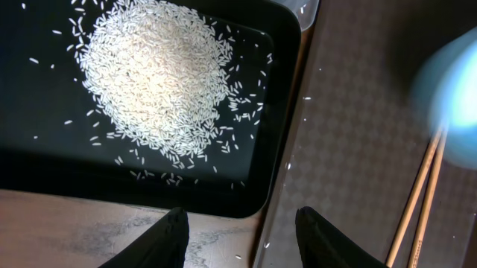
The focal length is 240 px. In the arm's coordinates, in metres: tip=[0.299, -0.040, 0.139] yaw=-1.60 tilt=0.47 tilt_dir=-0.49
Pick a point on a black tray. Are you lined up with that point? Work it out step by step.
Black tray: at (54, 164)
Where the gripper would land: (206, 162)
Gap right in the image ≈ -0.135 m
Gap up in the image ≈ 0.000 m
Image right, in the arm's axes = (cos(yaw), sin(yaw)) = (cos(-1.60), sin(-1.60)) = (-0.029, -1.000)
Image up, in the arm's axes = (-sin(yaw), cos(yaw)) = (1.000, -0.029)
Move = gap right × image right + gap up × image up = -0.135 × (-0.029, -1.000) + 0.000 × (1.000, -0.029) = (0.004, 0.135) m
Target = tip + move = (0.299, -0.040) + (0.004, 0.135) = (0.303, 0.095) m
Distance to move = √(0.004² + 0.135²) = 0.135 m
Lined up (within 0.02 m)? 0.135 ≥ 0.02, so no
